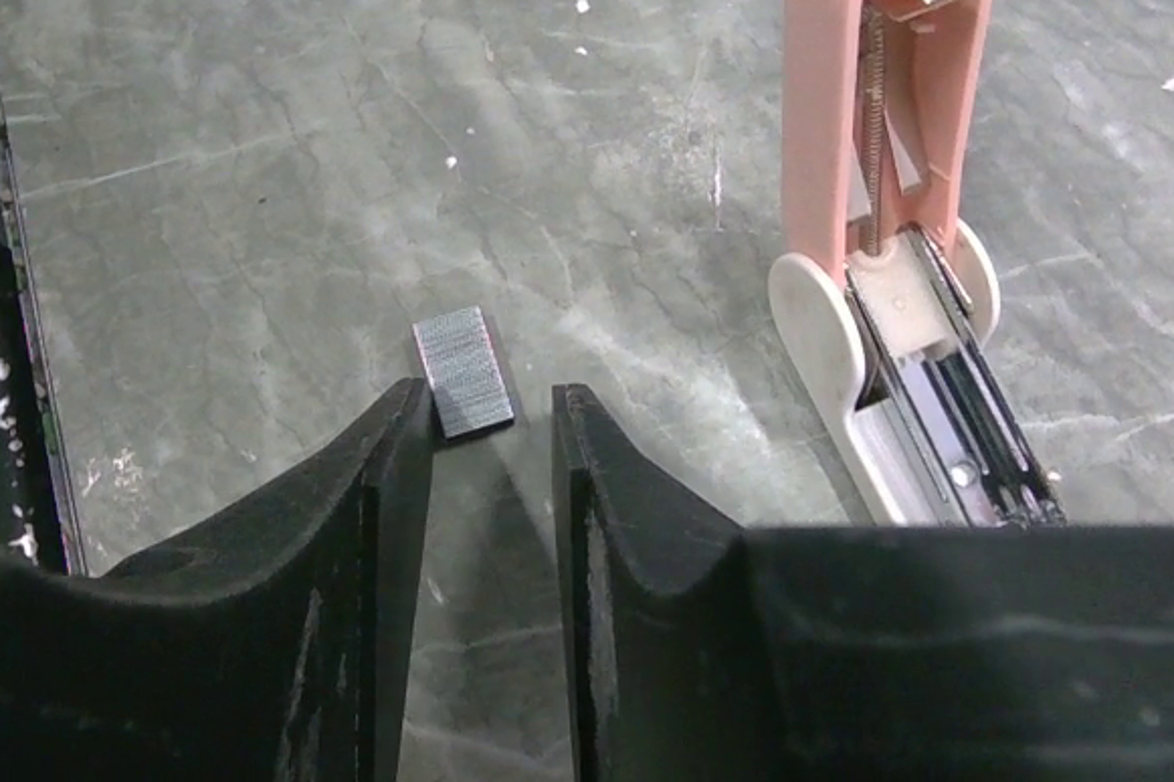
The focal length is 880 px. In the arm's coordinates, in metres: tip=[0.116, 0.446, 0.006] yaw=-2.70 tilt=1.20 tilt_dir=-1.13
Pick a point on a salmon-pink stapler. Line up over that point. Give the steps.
Salmon-pink stapler: at (884, 289)
Spot straight below the gripper: (490, 412)
Offset right in the image ≈ 0.063 m
Offset up in the image ≈ 0.017 m
Image right, in the arm's axes = (cos(yaw), sin(yaw)) = (cos(-2.70), sin(-2.70)) = (-0.904, -0.427)
Image up, in the arm's axes = (-sin(yaw), cos(yaw)) = (0.427, -0.904)
Move = offset right × image right + offset up × image up = 0.063 × (-0.904, -0.427) + 0.017 × (0.427, -0.904) = (-0.050, -0.042) m
New position = tip + move = (0.116, 0.446) + (-0.050, -0.042) = (0.066, 0.404) m
Length of the move = √((-0.050)² + (-0.042)²) = 0.065 m
Lined up before moving (within 0.02 m)? 0.065 ≥ 0.02, so no
